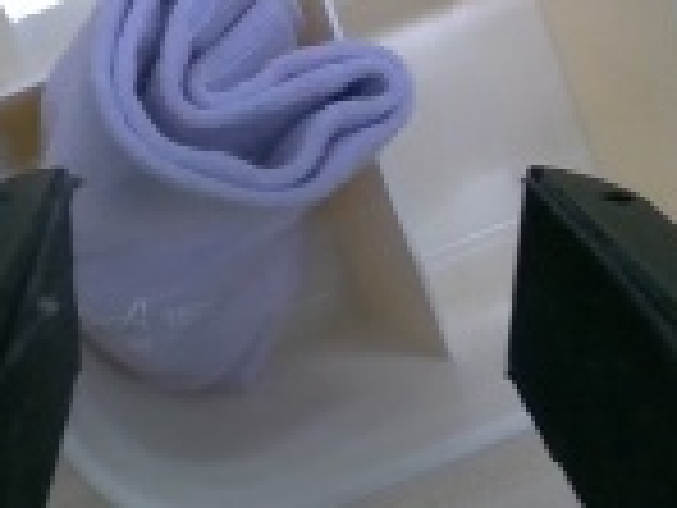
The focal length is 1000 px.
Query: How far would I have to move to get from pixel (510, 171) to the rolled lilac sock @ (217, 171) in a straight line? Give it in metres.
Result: 0.109
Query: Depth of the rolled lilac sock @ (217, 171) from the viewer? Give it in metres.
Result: 0.119
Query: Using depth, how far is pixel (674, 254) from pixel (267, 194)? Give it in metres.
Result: 0.049
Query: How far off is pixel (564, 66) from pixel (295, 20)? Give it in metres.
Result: 0.095
